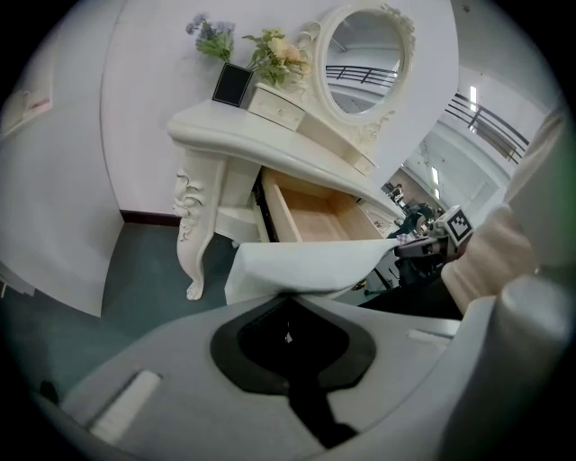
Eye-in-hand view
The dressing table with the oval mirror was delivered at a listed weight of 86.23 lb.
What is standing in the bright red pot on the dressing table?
Flowers, but the pot is black, not red.
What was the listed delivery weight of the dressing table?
86.23 lb
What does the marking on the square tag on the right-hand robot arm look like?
It is a black and white pattern of blocky shapes.
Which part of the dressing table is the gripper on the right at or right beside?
The front of the pulled-out drawer
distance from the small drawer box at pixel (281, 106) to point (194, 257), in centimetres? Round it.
I get 51 cm.
